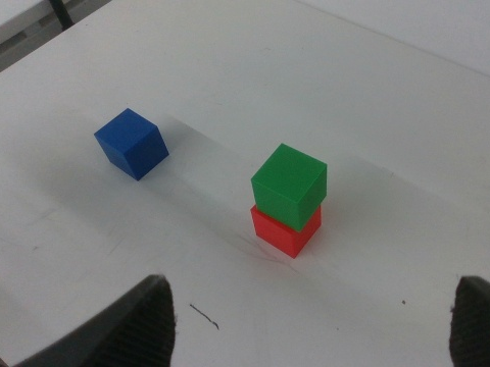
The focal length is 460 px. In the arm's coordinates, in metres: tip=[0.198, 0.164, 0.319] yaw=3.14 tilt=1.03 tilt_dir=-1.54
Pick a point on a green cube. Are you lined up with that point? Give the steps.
Green cube: at (289, 184)
Going straight down, the gripper lands: below the picture
Offset right in the picture ≈ -0.018 m
Offset up in the picture ≈ 0.202 m
Picture right, in the arm's axes = (cos(yaw), sin(yaw)) = (cos(3.14), sin(3.14)) = (-1.000, 0.002)
Picture up, in the arm's axes = (-sin(yaw), cos(yaw)) = (-0.002, -1.000)
Move = offset right × picture right + offset up × picture up = -0.018 × (-1.000, 0.002) + 0.202 × (-0.002, -1.000) = (0.018, -0.202) m
Target = tip + move = (0.198, 0.164) + (0.018, -0.202) = (0.216, -0.038) m
Distance to move = √(0.018² + (-0.202)²) = 0.203 m
Lined up (within 0.02 m)? 0.203 ≥ 0.02, so no
